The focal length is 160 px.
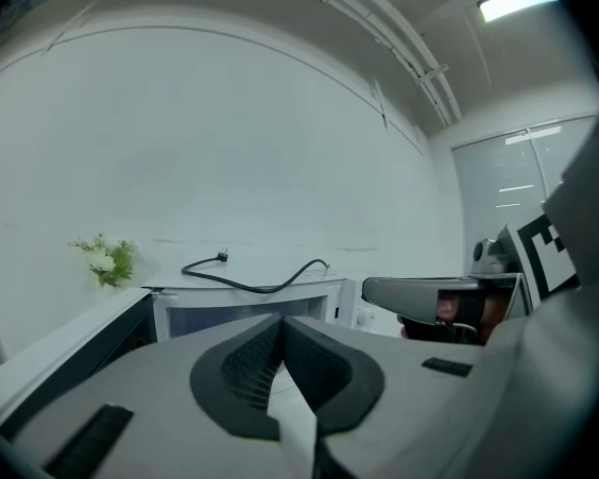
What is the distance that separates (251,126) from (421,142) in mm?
2296

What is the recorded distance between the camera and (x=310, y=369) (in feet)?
0.25

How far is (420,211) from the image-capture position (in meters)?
1.36

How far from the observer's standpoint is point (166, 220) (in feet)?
1.35

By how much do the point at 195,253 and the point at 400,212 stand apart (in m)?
1.32

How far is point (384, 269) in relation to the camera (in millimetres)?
971

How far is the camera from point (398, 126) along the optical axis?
131.2 cm

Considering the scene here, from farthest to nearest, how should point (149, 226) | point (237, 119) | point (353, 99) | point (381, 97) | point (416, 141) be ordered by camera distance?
point (416, 141) > point (381, 97) > point (353, 99) > point (237, 119) > point (149, 226)

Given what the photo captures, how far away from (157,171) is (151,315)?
49.7cm

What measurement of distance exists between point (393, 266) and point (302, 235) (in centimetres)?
76.1

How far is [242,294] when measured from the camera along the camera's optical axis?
0.23 meters

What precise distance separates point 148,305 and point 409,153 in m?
2.03

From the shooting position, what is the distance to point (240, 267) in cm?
53.0

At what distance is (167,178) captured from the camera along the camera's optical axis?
16.16 inches

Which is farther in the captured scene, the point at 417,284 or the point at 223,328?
the point at 417,284

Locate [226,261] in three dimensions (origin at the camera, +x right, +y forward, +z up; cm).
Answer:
(-24.3, 50.4, -7.7)

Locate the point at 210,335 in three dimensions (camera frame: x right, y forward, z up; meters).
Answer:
(-0.048, 0.074, -0.054)

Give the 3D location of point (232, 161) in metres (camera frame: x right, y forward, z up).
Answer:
(-0.246, 0.524, 0.288)

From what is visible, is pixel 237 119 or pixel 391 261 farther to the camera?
pixel 391 261

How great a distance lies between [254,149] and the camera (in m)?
0.57

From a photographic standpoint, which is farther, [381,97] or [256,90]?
[381,97]

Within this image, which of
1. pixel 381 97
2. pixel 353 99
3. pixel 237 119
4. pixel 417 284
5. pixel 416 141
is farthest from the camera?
pixel 416 141

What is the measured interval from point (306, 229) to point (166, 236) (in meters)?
0.52
